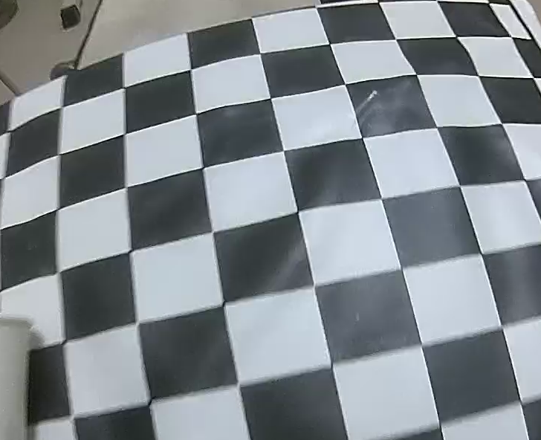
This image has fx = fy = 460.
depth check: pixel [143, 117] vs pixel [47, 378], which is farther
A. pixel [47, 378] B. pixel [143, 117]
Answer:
B. pixel [143, 117]
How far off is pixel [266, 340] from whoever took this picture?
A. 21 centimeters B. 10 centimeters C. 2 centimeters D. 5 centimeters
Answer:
A. 21 centimeters
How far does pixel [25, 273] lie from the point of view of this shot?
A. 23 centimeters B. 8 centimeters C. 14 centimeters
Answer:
A. 23 centimeters
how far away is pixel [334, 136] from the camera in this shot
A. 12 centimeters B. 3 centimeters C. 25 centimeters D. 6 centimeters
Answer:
C. 25 centimeters
